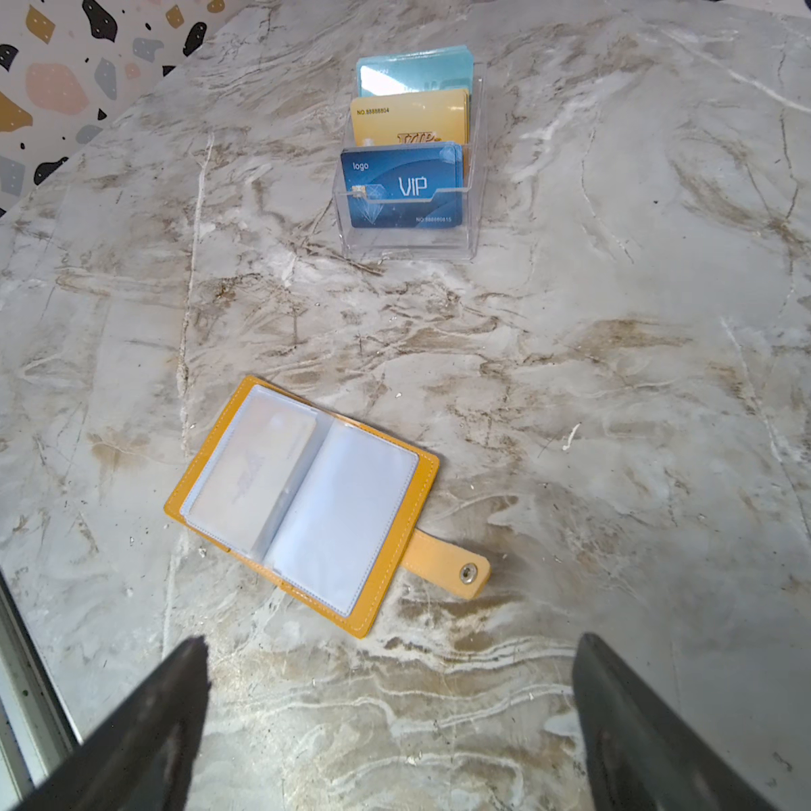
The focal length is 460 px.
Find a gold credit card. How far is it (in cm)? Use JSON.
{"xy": [411, 116], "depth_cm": 33.0}
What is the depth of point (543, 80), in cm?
40.2
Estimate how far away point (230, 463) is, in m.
0.299
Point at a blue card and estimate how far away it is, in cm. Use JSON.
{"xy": [407, 176], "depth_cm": 33.1}
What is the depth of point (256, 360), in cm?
34.5
